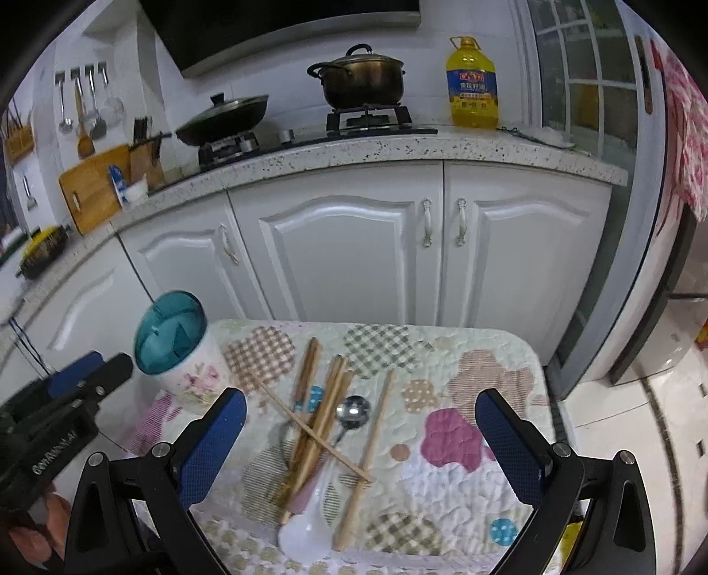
Q: What depth does the camera see the white ceramic spoon seen at column 305, row 531 at? [cm] Reply in plain English.
A: About 20.3 centimetres.
Q: Roughly how far is the metal spoon seen at column 353, row 412 from the white ceramic spoon seen at column 305, row 531 in the actual scene? [cm] Reply in plain English.
A: Around 14.8 centimetres.
Q: Kindly provide the distance between point column 503, row 101 and point column 302, row 316. [cm] Reply in plain English.
A: It's about 106.2 centimetres.
Q: Need to know the nearer one: the metal spoon seen at column 353, row 412 or point column 442, row 98. Reply in plain English.
A: The metal spoon seen at column 353, row 412 is closer.
Q: how far is point column 208, row 298 from point column 442, row 98 in real life
[cm] Reply in plain English.
A: Straight line: 102.0 centimetres.
